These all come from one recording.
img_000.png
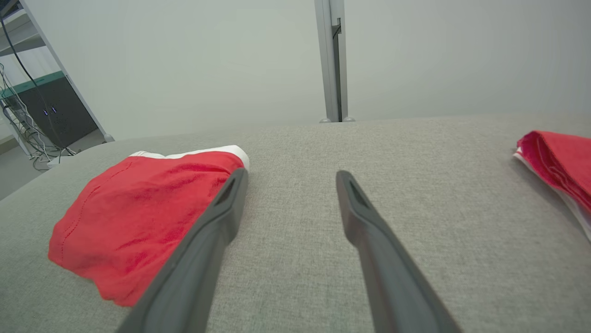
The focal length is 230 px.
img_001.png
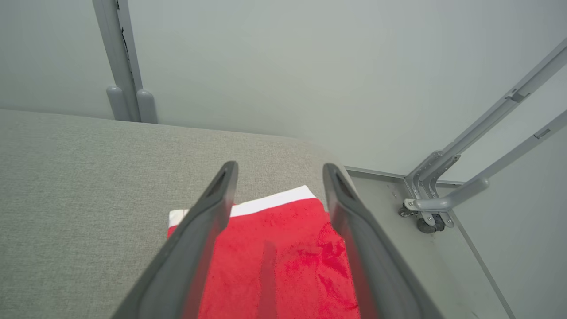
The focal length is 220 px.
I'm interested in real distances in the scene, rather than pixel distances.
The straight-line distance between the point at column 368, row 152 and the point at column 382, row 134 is 8.9 centimeters.
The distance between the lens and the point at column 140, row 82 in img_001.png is 53.4 centimeters.
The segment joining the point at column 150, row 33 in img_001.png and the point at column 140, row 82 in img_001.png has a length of 13.1 centimeters.
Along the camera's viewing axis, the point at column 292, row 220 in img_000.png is 20.9 centimeters out.
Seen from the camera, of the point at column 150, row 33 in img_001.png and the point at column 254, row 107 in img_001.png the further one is the point at column 254, row 107 in img_001.png.
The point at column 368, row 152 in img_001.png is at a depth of 80.4 centimeters.
